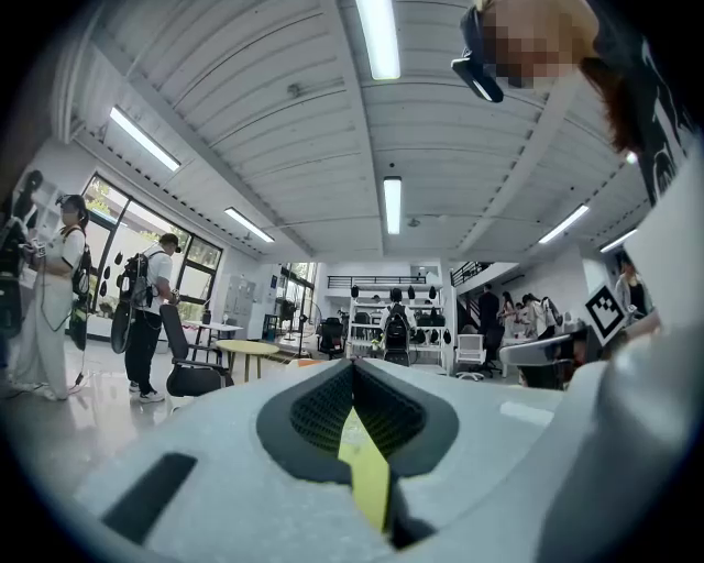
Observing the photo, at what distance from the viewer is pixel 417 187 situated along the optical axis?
2.084 metres

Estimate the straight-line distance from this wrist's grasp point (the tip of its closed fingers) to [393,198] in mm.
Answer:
2129

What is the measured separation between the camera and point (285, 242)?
388.1cm

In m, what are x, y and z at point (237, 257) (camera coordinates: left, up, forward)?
(2.973, 0.516, 3.843)

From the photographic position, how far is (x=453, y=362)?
3.036 meters

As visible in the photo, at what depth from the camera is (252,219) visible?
304.9 cm

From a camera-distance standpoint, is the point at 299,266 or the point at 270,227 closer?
the point at 270,227

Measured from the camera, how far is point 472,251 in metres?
3.463

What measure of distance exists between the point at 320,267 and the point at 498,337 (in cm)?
473.6

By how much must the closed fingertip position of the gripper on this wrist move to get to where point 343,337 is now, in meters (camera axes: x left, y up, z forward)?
(0.166, -1.317, 3.570)

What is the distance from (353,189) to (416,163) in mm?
938

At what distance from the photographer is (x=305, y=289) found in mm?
4574

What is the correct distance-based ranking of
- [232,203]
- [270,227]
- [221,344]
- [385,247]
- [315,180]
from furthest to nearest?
[385,247] > [270,227] > [232,203] > [315,180] > [221,344]

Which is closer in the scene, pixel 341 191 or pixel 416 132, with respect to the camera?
pixel 416 132

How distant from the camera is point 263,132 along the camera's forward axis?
1376 millimetres

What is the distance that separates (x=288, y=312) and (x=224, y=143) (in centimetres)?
398.0

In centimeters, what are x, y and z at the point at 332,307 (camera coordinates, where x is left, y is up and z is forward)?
(50.4, -84.3, 461.2)

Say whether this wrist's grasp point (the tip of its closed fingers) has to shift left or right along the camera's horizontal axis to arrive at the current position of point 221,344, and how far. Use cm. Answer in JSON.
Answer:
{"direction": "left", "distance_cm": 114.9}

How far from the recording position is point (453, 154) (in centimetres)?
147.9

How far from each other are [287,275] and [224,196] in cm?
265.8

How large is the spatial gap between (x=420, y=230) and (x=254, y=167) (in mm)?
3050

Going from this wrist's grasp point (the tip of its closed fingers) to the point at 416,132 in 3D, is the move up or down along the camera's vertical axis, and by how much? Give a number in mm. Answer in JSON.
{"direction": "up", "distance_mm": 1567}

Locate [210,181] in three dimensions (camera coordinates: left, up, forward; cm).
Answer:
(227.0, 155.4, 198.8)

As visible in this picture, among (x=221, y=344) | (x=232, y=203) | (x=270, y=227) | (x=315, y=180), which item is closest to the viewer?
(x=221, y=344)

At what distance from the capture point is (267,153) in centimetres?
165.2

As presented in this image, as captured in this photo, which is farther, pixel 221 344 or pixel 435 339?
pixel 435 339

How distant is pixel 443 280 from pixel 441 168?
246.5 centimetres
